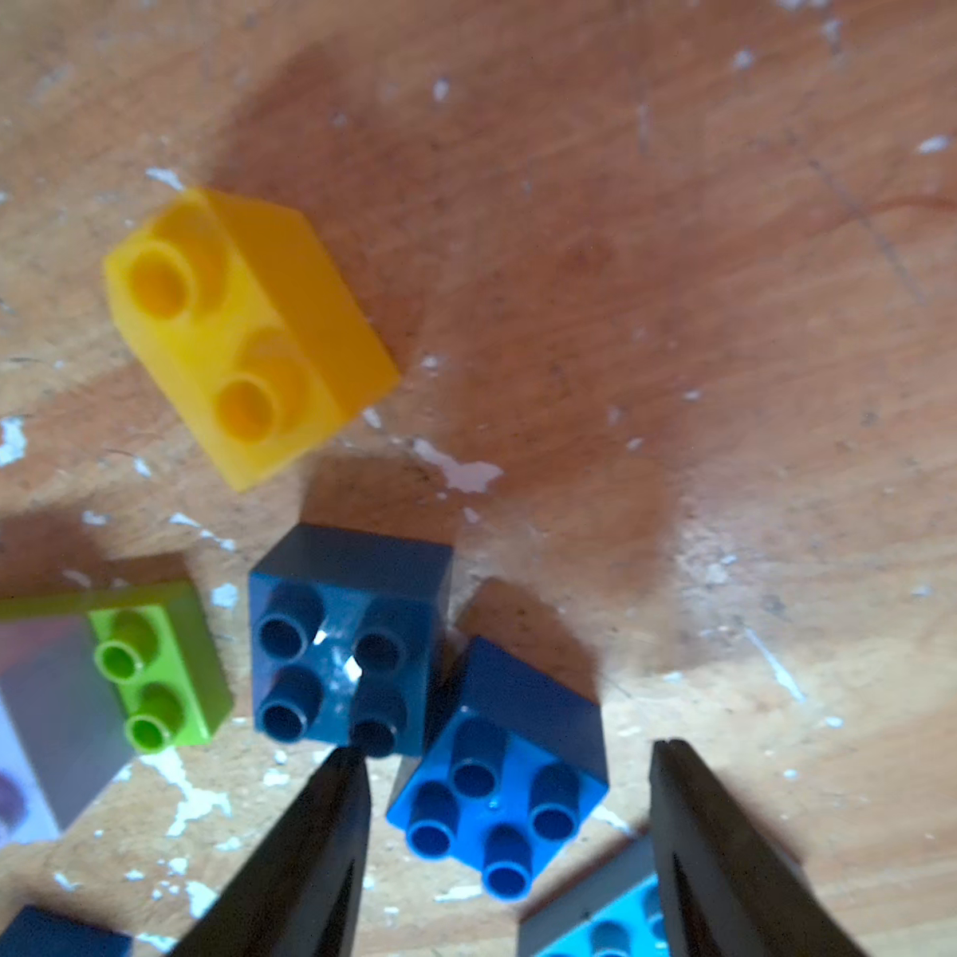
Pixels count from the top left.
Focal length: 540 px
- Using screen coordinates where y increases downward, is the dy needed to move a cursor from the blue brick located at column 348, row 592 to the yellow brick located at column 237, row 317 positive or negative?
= negative
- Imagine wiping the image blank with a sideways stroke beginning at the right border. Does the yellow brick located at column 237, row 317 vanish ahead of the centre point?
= no
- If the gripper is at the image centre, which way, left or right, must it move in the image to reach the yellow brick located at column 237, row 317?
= left
